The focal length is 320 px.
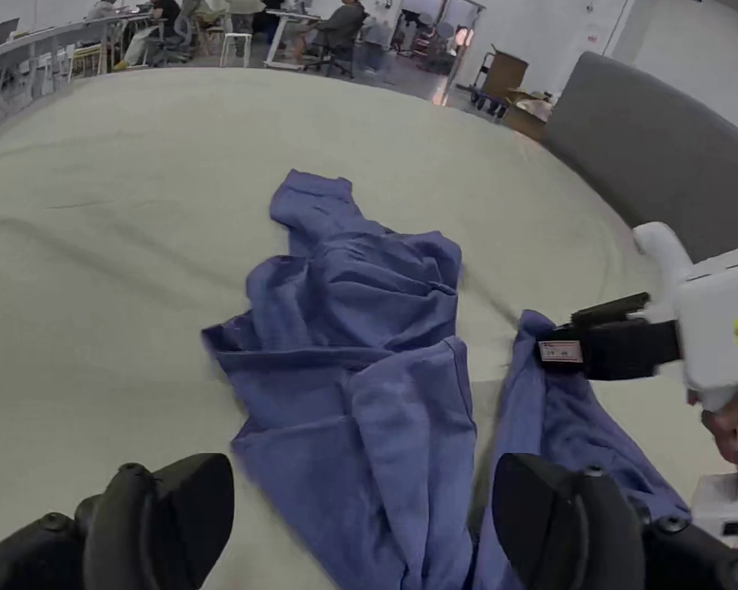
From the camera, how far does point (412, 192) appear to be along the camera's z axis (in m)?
0.43

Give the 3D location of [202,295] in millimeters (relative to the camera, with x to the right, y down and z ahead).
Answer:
(-129, -1, 225)

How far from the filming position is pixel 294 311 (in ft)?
0.76

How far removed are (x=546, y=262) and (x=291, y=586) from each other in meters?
0.46

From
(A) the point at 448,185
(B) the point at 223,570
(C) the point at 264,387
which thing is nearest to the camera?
(B) the point at 223,570

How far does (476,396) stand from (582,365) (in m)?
0.09

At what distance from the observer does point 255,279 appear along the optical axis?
9.49 inches

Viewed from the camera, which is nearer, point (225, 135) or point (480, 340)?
point (480, 340)

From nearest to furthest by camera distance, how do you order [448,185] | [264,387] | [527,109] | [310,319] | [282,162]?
1. [264,387]
2. [310,319]
3. [282,162]
4. [448,185]
5. [527,109]

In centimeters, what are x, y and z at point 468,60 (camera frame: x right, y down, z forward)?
(216.8, -509.9, 550.0)

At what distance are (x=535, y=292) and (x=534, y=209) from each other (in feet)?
0.90

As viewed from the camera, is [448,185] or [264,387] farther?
[448,185]

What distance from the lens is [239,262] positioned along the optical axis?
0.26 m

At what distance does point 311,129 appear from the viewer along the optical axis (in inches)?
20.26

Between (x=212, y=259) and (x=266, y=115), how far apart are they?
41.7cm

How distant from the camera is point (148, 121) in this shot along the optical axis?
1.406ft

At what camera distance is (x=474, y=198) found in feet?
1.57

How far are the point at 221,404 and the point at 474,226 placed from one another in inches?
14.51

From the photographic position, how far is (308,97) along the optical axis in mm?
681

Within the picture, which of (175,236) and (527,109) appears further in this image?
(527,109)

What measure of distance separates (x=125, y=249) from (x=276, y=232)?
147 millimetres

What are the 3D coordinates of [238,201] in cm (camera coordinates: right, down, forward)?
(-14.0, -10.3, 31.7)

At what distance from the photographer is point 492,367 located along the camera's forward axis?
0.829ft
